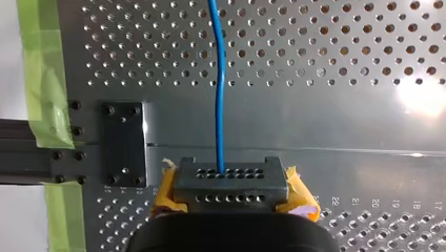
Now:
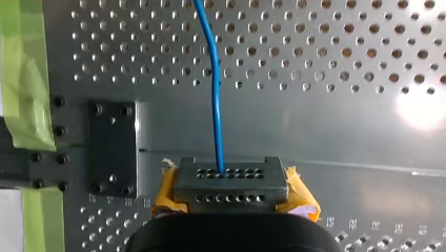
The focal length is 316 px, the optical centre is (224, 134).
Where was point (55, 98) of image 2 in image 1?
[72, 102]
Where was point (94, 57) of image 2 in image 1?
[105, 64]
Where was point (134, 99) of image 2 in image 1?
[141, 100]
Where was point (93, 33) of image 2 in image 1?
[103, 44]
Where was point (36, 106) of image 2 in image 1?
[56, 110]
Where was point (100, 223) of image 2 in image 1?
[115, 211]
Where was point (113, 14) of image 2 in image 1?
[120, 26]
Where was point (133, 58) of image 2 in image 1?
[139, 64]
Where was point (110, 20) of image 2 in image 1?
[118, 32]
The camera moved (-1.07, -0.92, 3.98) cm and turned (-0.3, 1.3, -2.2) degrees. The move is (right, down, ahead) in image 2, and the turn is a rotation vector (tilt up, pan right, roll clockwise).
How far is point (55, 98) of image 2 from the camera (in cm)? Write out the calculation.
Same point in image 1: (72, 102)
Lens distortion: small
Without the rotation = (72, 102) rotated by (0.3, -1.3, 2.2) degrees = (64, 94)
Shift in x = 64 − 55 = 9 px, too small to triangulate
Depth ≈ 31.9 cm
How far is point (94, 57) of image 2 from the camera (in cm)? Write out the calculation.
Same point in image 1: (105, 64)
Lens distortion: small
Without the rotation = (105, 64) rotated by (0.3, -1.3, 2.2) degrees = (99, 57)
Shift in x = 99 − 94 = 5 px, too small to triangulate
Depth ≈ 30.7 cm
